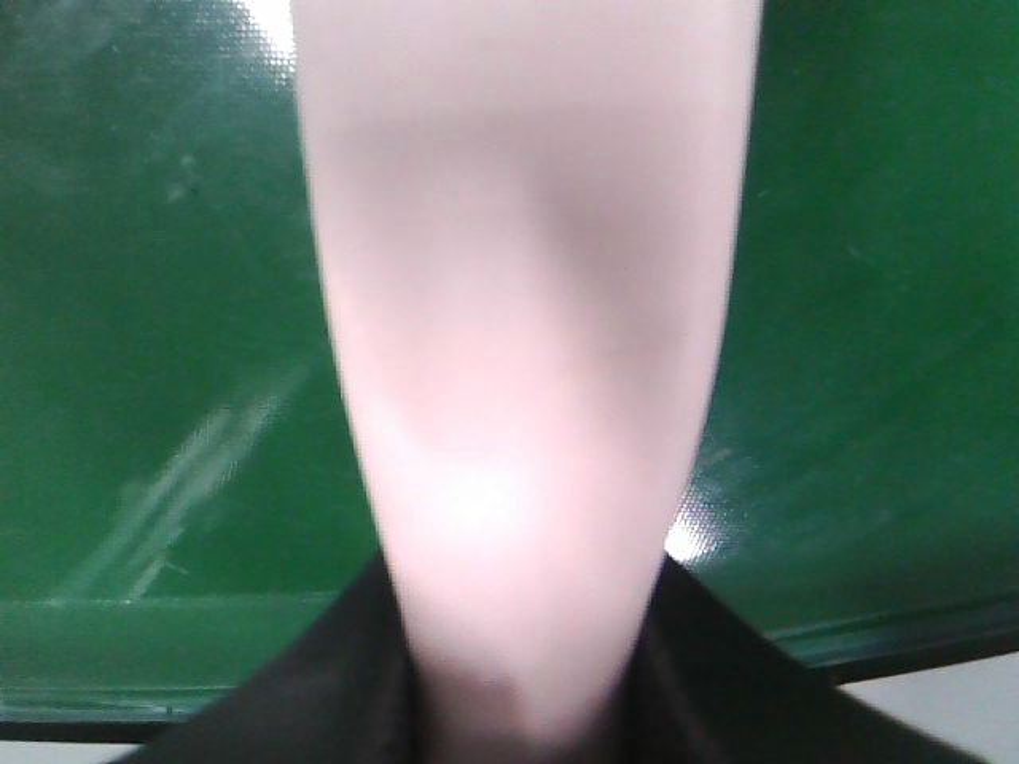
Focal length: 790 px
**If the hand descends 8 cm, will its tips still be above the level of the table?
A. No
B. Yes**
A

